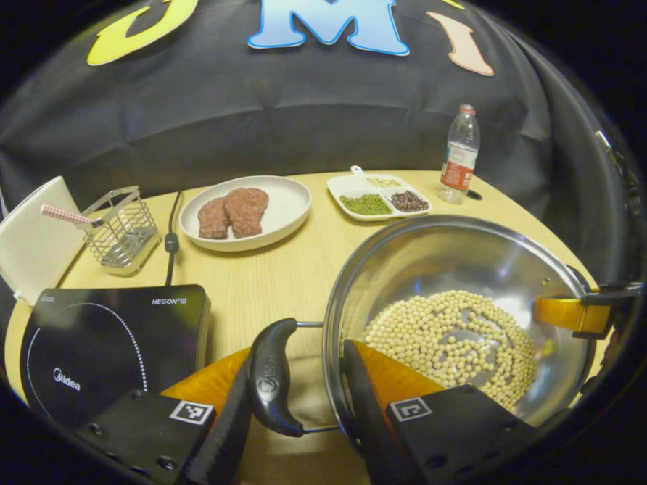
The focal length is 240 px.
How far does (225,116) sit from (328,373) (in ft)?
1.652

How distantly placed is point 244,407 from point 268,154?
0.495 metres

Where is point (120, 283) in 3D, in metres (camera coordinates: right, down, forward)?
(-0.292, 0.067, 0.235)

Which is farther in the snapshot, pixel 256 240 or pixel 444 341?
pixel 256 240

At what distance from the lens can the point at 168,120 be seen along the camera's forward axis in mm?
341

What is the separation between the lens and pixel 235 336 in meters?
0.194

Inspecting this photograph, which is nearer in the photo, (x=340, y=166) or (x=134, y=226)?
(x=134, y=226)

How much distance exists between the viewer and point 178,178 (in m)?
0.437

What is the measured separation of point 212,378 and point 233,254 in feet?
0.719

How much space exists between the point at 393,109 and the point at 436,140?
0.499 ft

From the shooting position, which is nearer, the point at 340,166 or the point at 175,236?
the point at 175,236

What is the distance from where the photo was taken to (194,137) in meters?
0.388

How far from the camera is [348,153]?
48.8 centimetres

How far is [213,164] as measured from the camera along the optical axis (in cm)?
44.2

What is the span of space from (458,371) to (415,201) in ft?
0.995

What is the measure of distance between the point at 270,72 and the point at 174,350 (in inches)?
20.57

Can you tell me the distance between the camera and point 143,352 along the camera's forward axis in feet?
0.379

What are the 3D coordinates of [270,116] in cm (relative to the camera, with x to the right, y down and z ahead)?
(-10.0, -29.6, 40.2)

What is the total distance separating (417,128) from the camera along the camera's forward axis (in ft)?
1.529

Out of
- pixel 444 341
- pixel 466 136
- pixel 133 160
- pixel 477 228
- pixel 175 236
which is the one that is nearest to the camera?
pixel 444 341

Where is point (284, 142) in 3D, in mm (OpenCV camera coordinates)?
(-77, -243, 446)

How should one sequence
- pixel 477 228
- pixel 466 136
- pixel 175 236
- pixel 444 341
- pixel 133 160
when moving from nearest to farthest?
pixel 444 341, pixel 477 228, pixel 175 236, pixel 466 136, pixel 133 160

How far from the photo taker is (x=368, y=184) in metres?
0.414
